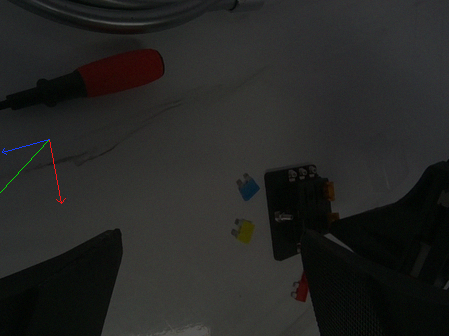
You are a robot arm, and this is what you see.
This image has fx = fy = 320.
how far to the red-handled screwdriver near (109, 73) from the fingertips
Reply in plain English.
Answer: Straight-line range from the fingertips to the red-handled screwdriver near (109, 73): 11.9 cm.
